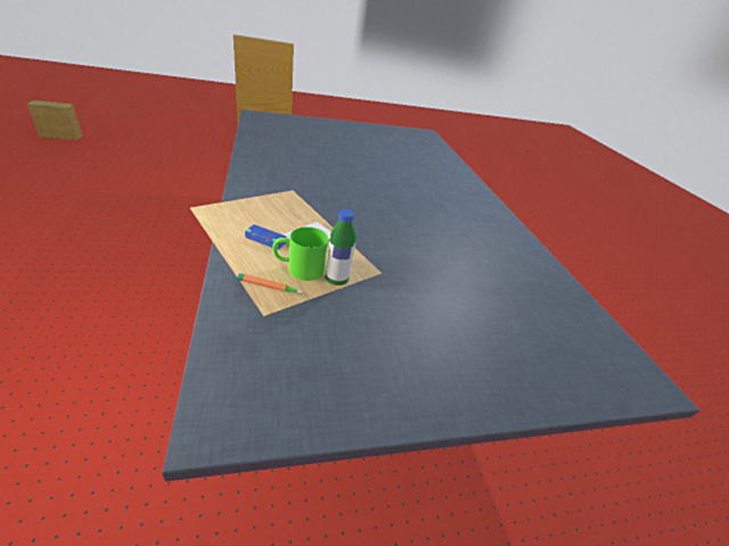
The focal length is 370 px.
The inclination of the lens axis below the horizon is 38°.
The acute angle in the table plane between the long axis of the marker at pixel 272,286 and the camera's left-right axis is 11°.
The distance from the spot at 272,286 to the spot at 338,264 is 0.145 m.
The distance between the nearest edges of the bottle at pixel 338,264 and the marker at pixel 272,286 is 0.073 m.
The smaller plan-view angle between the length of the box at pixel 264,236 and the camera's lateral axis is 21°.
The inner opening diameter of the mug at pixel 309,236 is 0.080 m.
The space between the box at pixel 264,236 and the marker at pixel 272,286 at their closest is 0.121 m.
